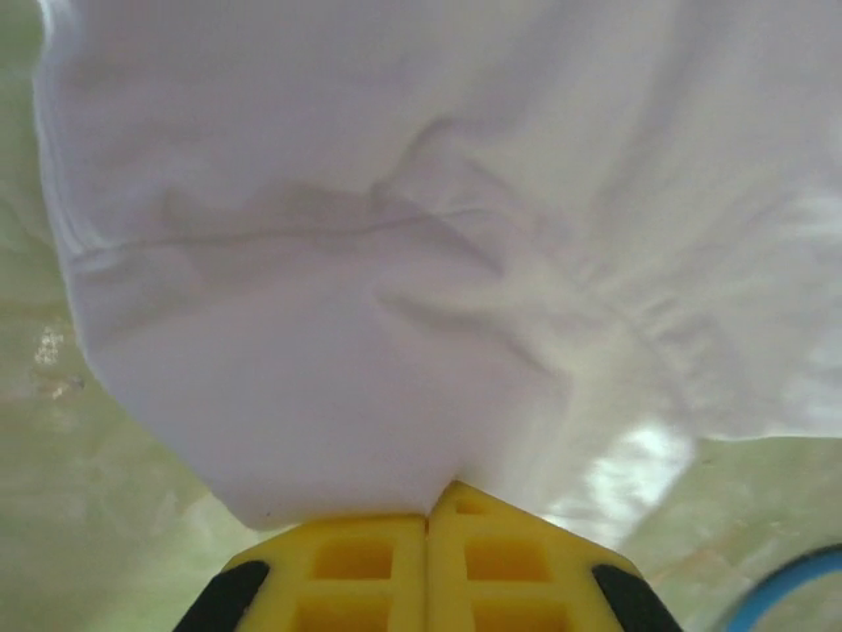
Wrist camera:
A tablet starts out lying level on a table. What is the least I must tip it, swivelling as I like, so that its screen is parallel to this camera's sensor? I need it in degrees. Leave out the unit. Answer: 25
